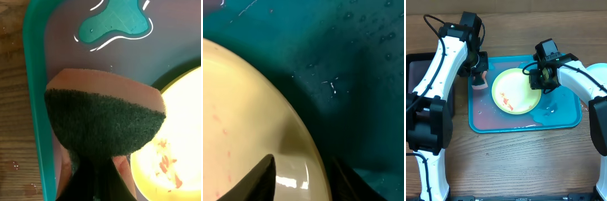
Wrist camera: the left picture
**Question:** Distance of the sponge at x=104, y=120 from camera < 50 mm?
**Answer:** No.

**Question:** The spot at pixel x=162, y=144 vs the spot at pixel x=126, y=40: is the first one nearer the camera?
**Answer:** No.

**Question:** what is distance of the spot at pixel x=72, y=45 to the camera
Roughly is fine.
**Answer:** 156 mm.

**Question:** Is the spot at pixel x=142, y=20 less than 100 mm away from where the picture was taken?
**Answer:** No.

